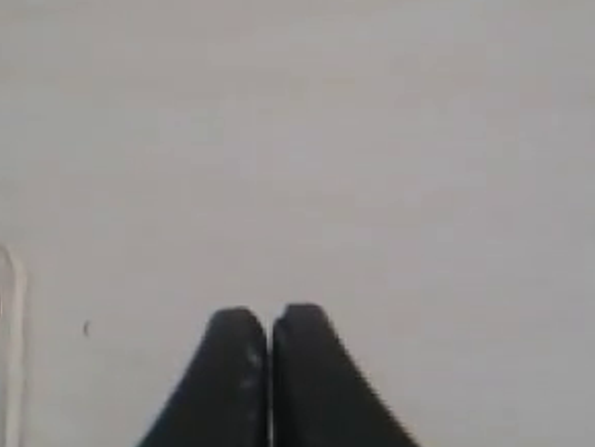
Say whether point 154,173 is located less than 10 cm from the camera that shot this. Write 1 for yes and 0 for no.
0
Say whether point 54,103 is located less than 20 cm from the camera that shot this. Write 1 for yes and 0 for no.
0
Say whether point 181,292 is located less than 62 cm from the camera that shot this. Write 1 for yes and 0 for no.
1
Say whether point 206,445 is located less than 7 cm from the camera that shot this. Write 1 for yes and 0 for no.
0
